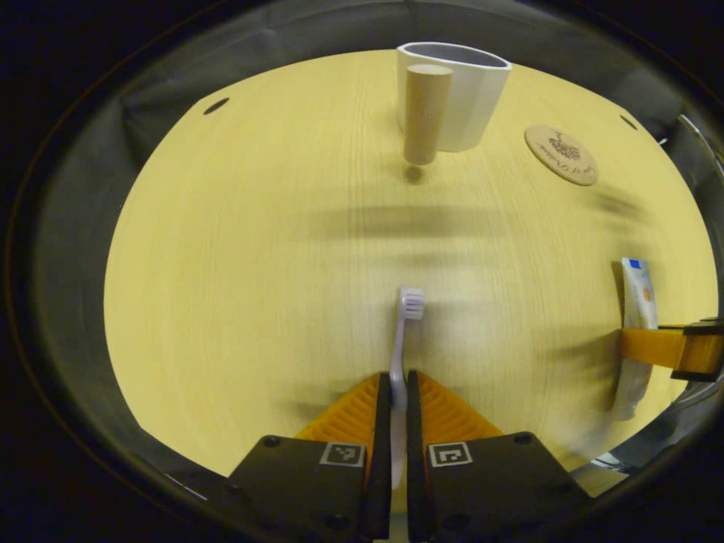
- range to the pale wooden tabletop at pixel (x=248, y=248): 0.170 metres
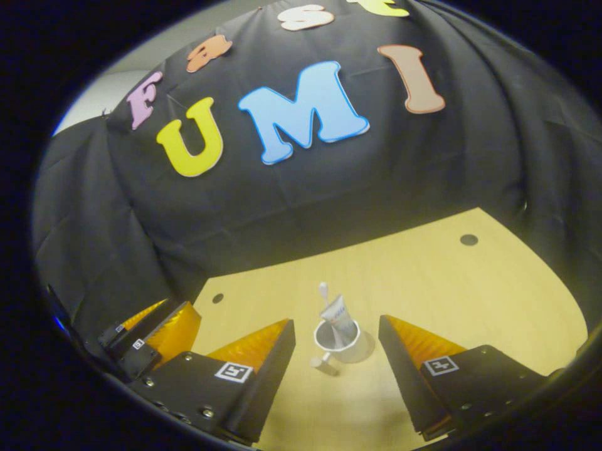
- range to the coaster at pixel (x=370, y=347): 0.293 metres
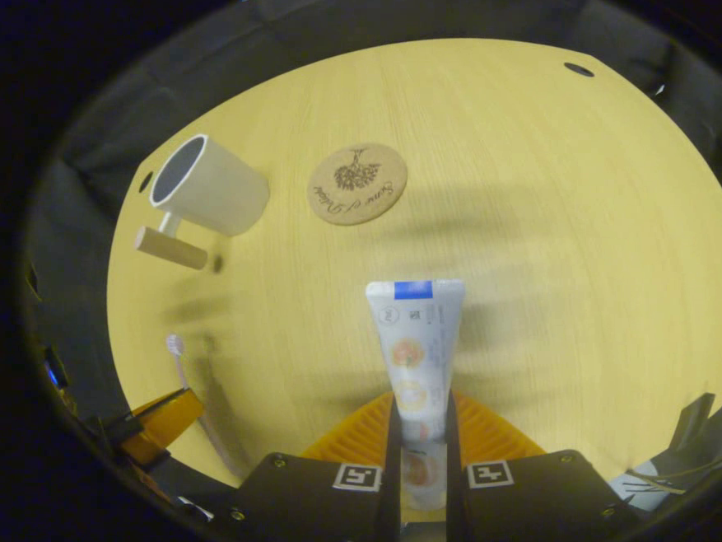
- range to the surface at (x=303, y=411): 0.204 metres
